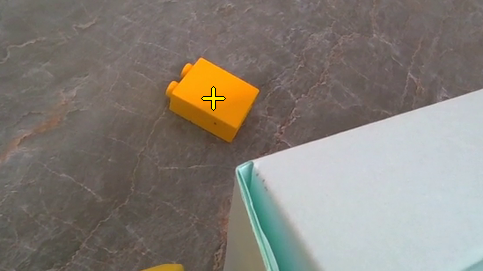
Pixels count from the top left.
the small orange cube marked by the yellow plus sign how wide roughly 4.0 centimeters
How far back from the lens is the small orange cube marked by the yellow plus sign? roughly 18.3 centimeters
